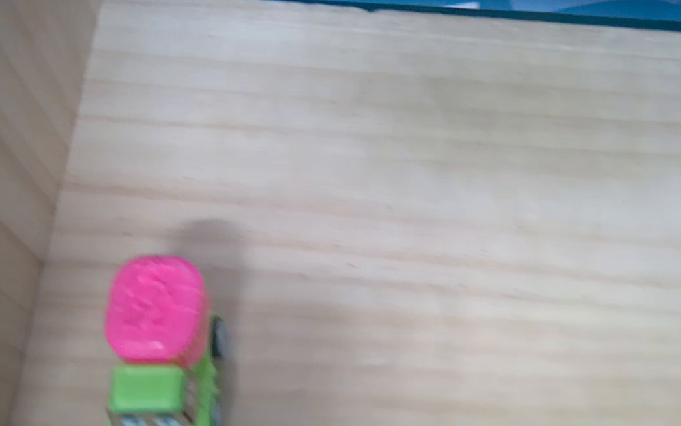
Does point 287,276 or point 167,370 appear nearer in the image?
point 167,370

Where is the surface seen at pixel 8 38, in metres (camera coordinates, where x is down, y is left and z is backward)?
(-0.049, 0.105, -0.148)

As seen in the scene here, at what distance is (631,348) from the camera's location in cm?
15.8

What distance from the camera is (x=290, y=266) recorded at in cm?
15.9

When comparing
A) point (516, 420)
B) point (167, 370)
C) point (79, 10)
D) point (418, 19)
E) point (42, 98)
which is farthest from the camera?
point (418, 19)

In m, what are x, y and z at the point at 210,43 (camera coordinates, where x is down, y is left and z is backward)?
(-0.065, 0.057, -0.206)

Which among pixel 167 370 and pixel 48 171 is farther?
pixel 48 171

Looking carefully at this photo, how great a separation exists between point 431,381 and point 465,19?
0.533 feet

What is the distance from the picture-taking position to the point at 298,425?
5.18 inches

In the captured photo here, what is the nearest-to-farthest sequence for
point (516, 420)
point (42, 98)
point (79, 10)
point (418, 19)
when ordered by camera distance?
point (516, 420), point (42, 98), point (79, 10), point (418, 19)

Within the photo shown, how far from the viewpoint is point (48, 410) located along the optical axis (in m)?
0.126

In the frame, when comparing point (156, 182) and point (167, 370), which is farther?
point (156, 182)

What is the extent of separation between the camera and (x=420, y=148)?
0.192 m

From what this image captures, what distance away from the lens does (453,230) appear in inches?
6.86

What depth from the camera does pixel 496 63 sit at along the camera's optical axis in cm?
21.9

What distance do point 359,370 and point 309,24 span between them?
0.487 ft

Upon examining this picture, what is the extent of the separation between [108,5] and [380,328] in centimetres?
17.8

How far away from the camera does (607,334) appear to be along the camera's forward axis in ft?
0.524

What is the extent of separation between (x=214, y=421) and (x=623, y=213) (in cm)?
17.6

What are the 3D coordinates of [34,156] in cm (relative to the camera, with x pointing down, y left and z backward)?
(-1.7, 10.5, -15.2)

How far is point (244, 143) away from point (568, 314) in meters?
0.139

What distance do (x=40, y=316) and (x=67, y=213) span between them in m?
0.037

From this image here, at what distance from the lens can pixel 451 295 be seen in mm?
160
